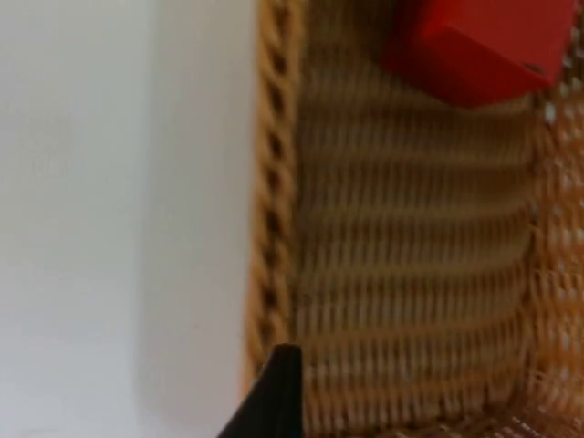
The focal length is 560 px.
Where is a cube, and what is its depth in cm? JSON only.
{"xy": [479, 46], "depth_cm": 19.5}
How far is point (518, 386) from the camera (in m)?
0.270
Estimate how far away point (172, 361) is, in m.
0.228
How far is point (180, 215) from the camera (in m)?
0.228
